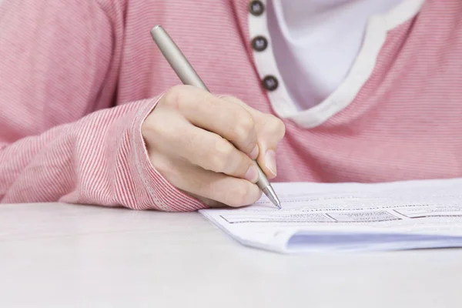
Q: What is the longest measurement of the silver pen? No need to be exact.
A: ~132 mm.
